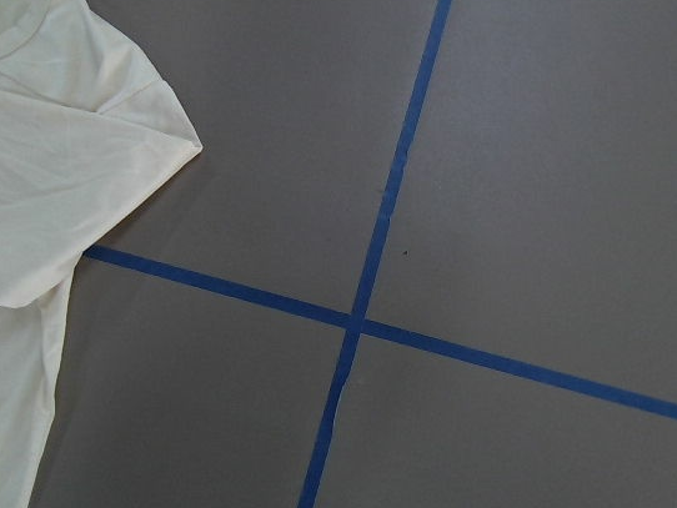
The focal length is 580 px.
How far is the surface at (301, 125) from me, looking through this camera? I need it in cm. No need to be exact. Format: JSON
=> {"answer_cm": 42}
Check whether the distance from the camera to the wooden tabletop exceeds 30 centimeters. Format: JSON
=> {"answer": null}
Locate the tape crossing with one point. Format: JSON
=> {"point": [356, 320]}
